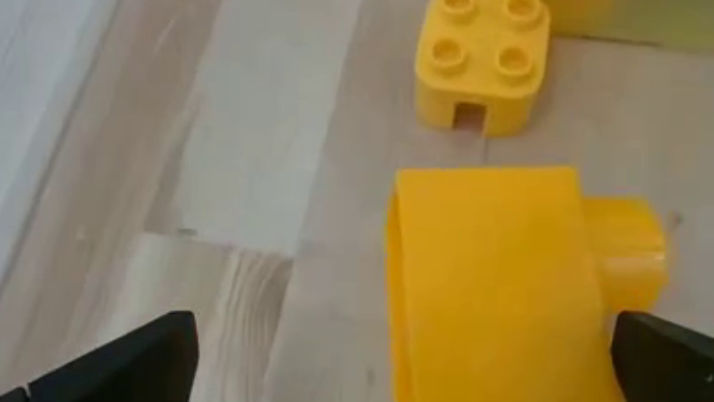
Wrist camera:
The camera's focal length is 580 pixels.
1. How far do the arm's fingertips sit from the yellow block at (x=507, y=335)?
18 mm
